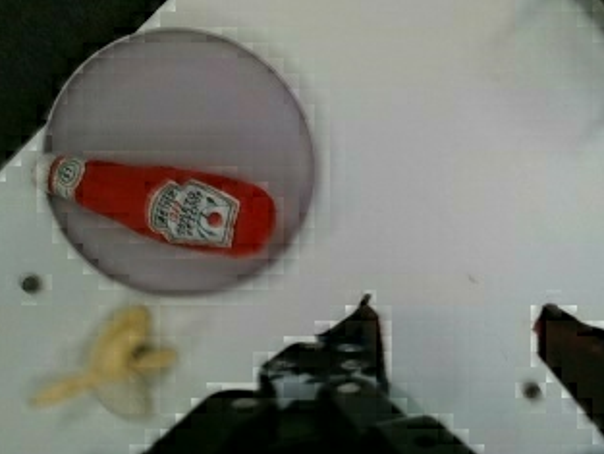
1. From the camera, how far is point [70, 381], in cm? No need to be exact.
60 cm
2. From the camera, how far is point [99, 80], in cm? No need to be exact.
58 cm
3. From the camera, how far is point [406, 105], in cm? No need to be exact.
58 cm
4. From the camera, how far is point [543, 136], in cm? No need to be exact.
57 cm
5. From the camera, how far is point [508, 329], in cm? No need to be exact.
57 cm
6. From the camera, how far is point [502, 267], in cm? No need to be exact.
57 cm
